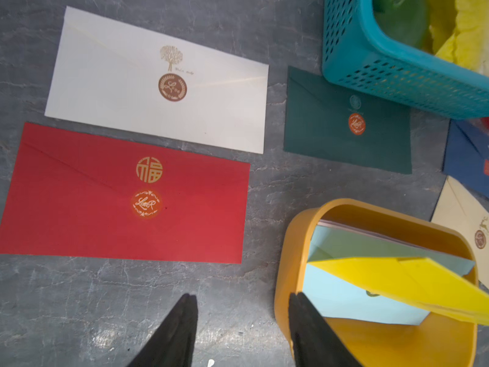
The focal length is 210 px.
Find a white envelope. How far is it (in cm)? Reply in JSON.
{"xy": [110, 89], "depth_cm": 21.0}
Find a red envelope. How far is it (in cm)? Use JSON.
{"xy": [104, 196], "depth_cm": 20.2}
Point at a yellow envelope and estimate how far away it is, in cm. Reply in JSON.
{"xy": [459, 213], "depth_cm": 34.2}
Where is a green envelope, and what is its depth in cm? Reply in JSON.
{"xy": [343, 125], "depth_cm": 28.7}
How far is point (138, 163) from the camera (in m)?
0.21
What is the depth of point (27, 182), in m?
0.19
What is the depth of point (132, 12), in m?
0.22
